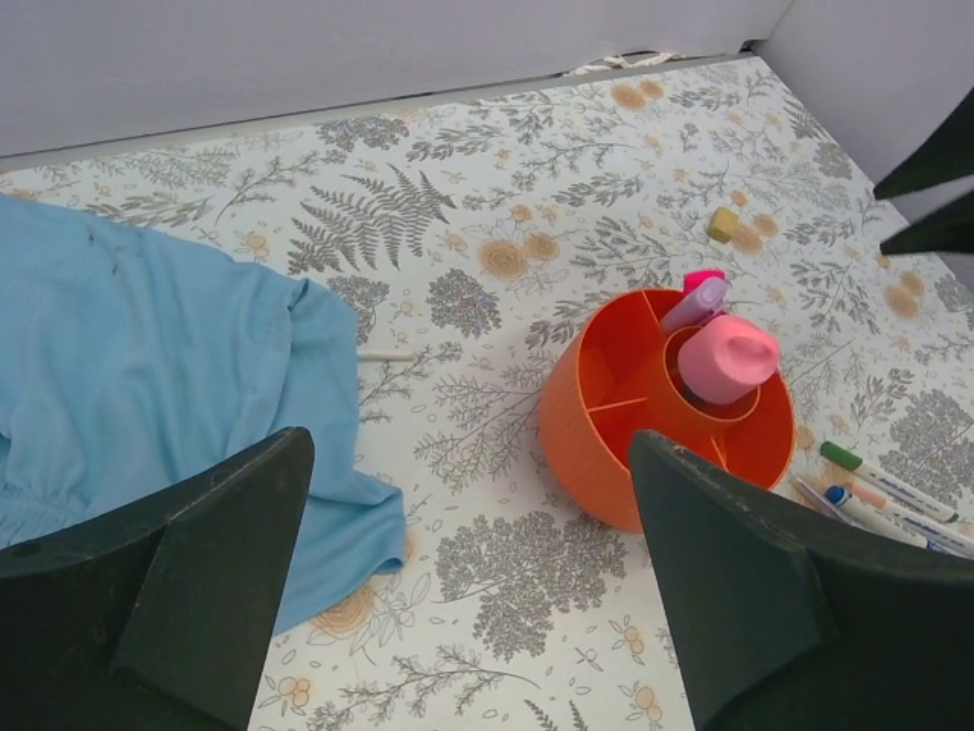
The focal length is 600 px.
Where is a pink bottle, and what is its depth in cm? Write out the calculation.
Pixel: (728, 358)
Endpoints: (692, 390), (760, 331)
Size in the image = √((760 - 692)² + (390 - 331)²) = 90 px
Physical size ≈ 4.6 cm
Depth = focal length · physical size / size in the image = 600 · 4.6 / 90 = 30.7 cm
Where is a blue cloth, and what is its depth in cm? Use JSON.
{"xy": [157, 354], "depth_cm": 35.8}
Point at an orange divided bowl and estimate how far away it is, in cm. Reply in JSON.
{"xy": [614, 387], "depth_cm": 40.1}
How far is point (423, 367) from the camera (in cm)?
43.2
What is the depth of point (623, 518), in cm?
36.3
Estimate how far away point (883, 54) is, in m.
0.680
